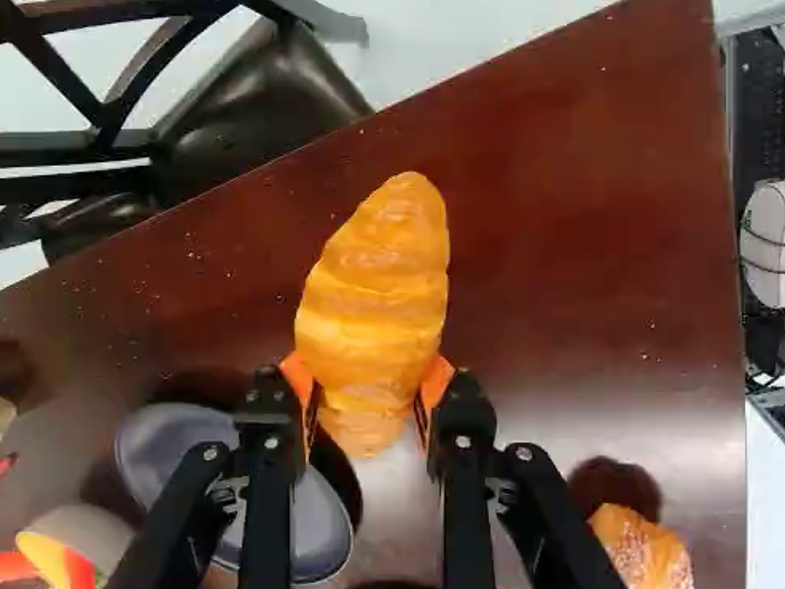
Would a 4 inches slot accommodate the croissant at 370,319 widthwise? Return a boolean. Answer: True
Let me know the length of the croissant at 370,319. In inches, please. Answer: About 4.6 inches
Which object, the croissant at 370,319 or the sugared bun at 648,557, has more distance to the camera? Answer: The sugared bun
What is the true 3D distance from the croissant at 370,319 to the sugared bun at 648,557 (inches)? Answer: About 9.9 inches
